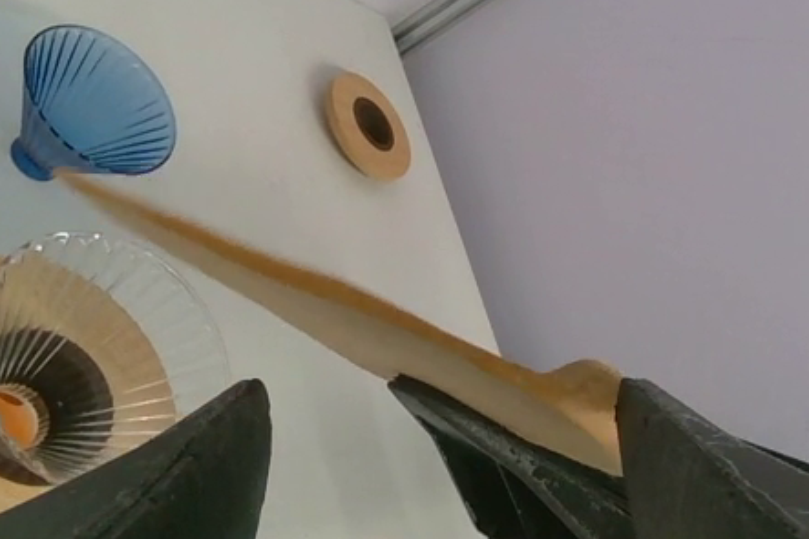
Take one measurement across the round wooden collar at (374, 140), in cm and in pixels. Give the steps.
True size ≈ 11.7 cm
Opposite edges: (337, 78), (397, 178)
Size in pixels = sqrt((397 - 337)^2 + (178 - 78)^2) = 117 px
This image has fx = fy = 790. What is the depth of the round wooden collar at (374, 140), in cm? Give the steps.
Distance = focal length * true size / size in pixels = 790 * 11.7 / 117 = 79.0 cm
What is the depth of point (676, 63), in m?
0.863
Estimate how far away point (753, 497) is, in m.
0.087
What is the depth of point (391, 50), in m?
0.972
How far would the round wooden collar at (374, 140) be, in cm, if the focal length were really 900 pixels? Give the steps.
Distance = focal length * true size / size in pixels = 900 * 11.7 / 117 = 90.0 cm
